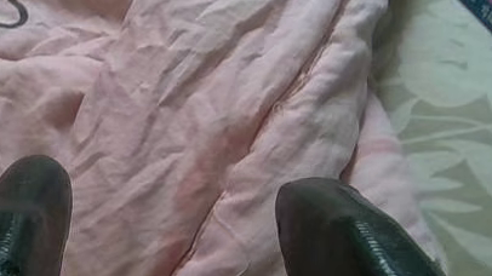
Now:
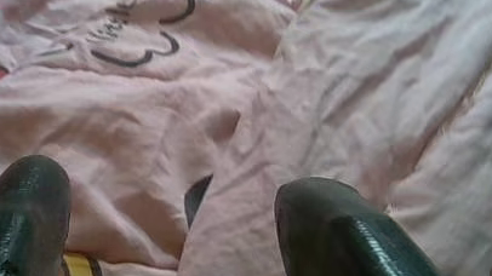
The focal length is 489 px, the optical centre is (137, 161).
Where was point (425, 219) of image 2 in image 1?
[254, 204]
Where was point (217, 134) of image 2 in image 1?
[58, 121]
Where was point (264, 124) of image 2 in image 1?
[102, 109]
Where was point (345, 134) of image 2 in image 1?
[184, 117]
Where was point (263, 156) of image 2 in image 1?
[98, 147]
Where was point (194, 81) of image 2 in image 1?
[36, 60]
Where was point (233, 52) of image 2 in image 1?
[86, 21]
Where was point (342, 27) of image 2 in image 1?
out of view
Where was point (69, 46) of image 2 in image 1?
out of view
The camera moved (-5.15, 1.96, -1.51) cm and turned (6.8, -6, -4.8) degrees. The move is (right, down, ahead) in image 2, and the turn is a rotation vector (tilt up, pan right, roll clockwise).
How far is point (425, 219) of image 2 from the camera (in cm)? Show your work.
Same point in image 1: (254, 204)
Lens distortion: small
Corrected for the turn = (254, 204) rotated by (-6.8, 6, 4.8) degrees = (306, 278)
Parallax in x = 306 - 425 = -119 px
Pixels from centre = 306 - 137 = 169 px
Depth = (focal length * move right - pixels from centre * move ahead) / parallax = (489 * (-5.15) - 169 * (-1.51)) / (-119) = (-2518.35 - (-255.19)) / (-119) = -2263.16 / (-119) = 19.0 cm
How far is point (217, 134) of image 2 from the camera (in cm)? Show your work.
Same point in image 1: (58, 121)
Lens distortion: small
Corrected for the turn = (58, 121) rotated by (-6.8, 6, 4.8) degrees = (111, 175)
Parallax in x = 111 - 217 = -106 px
Pixels from centre = 111 - 137 = -26 px
Depth = (focal length * move right - pixels from centre * move ahead) / parallax = (489 * (-5.15) - (-26) * (-1.51)) / (-106) = (-2518.35 - 39.26) / (-106) = -2557.61 / (-106) = 24.1 cm
